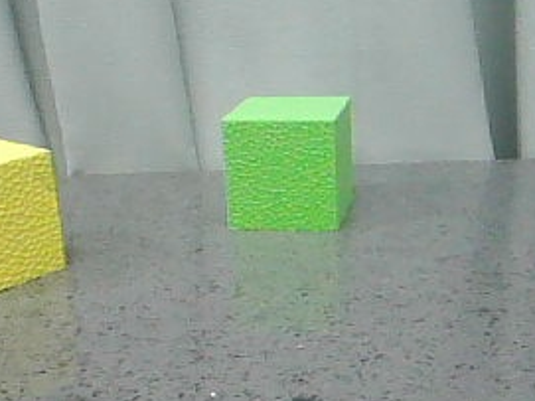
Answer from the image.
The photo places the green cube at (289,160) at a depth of 50.4 cm.
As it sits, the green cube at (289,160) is 6.1 cm tall.
